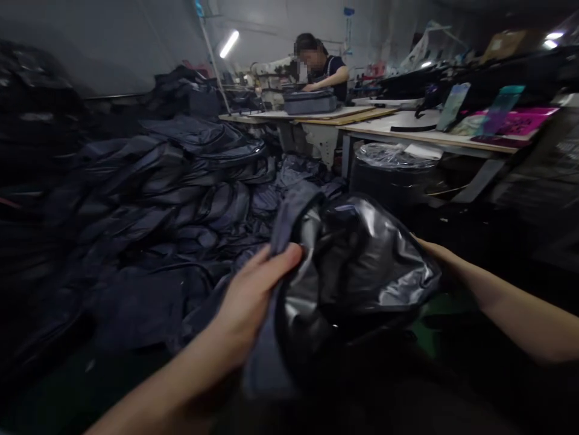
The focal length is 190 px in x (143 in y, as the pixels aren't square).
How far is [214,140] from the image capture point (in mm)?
1240

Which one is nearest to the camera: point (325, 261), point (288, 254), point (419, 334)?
point (288, 254)

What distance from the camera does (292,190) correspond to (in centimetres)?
23.1

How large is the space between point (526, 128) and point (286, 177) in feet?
3.655

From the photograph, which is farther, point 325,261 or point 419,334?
point 419,334

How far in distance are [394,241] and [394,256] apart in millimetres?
34

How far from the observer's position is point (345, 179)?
4.168ft

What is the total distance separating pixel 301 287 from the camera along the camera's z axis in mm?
163

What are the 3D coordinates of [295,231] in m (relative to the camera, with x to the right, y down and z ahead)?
(0.007, 0.018, 0.188)

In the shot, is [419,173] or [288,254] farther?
[419,173]

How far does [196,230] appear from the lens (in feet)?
3.815

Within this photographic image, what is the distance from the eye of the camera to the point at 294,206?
202mm

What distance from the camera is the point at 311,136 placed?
4.191ft

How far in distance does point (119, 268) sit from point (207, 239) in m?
0.499

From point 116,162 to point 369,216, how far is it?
54.18 inches

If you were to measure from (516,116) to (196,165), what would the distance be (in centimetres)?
149.3

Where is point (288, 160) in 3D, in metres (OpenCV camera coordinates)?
(0.004, -0.515, 1.335)

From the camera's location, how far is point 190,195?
4.017ft

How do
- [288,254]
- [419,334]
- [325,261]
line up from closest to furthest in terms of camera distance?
[288,254] < [325,261] < [419,334]

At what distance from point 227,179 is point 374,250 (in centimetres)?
113.8

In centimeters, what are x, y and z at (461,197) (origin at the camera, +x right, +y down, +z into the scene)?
(80.2, -12.7, 76.8)

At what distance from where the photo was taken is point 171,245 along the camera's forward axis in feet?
3.863
